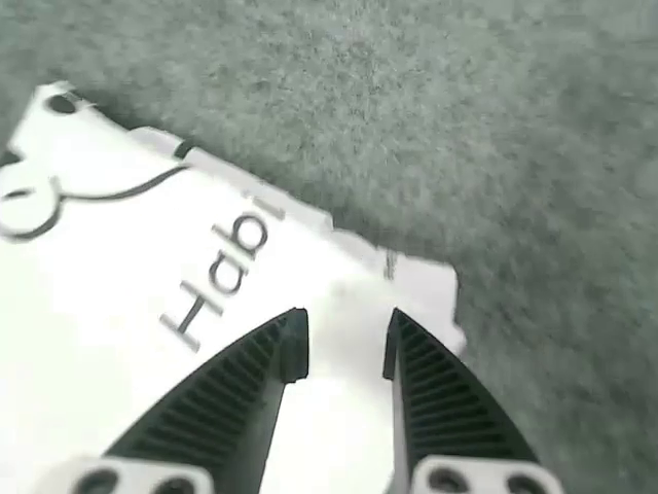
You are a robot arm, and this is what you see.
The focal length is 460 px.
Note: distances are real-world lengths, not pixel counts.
Judging from the image, how far is pixel (324, 82) from pixel (634, 132)? Round it. Reply in plain English. I get 12 cm.
the depth at pixel (88, 30)? Round it. Reply in plain English. It's roughly 18 cm from the lens.
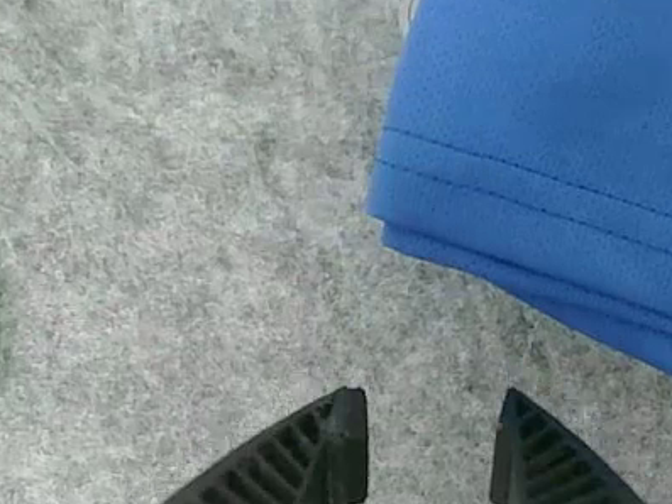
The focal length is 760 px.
Judging from the image, how far is pixel (114, 147) from pixel (229, 486)? Round it. Reply in plain English. I get 12 cm.
the depth at pixel (53, 168)? Round it. Reply in plain English. It's roughly 21 cm from the lens.
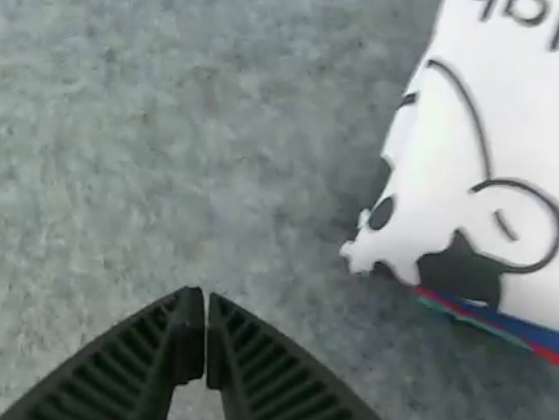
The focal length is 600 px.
Judging from the image, how far is the white printed shirt at (551, 168) from pixel (379, 301)? Round it. Reply in plain English. I get 8 cm.
the depth at pixel (86, 136)? Round it. Reply in plain English. It's roughly 25 cm from the lens.
